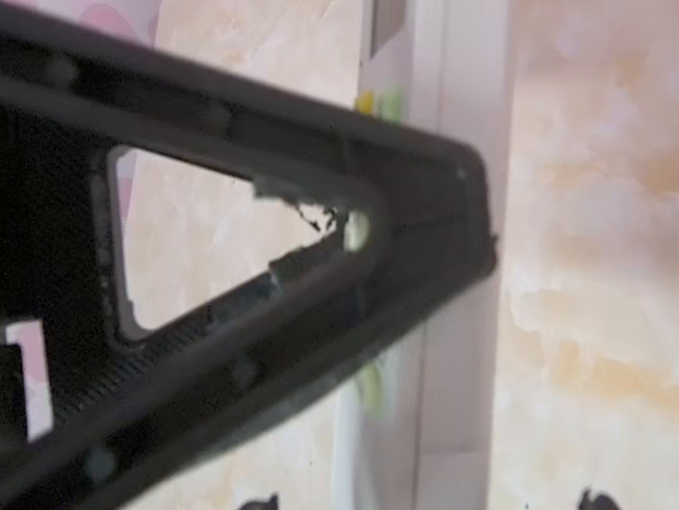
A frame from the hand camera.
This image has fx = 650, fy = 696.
### Let me know the depth of the surface at (428, 57). Use centimeters.
8.0 centimeters.

### I'm wondering how far the surface at (428, 57) is from the surface at (111, 417). Use centimeters.
5.2 centimeters.

### Please tell me the depth of the surface at (324, 377) as seen from the camera. Use centimeters.
7.5 centimeters.

### What is the distance between the camera and the surface at (467, 256) in centimeters?
7.9 centimeters.

### Which is the far one, the surface at (316, 480) or the surface at (145, 124)?
The surface at (316, 480).

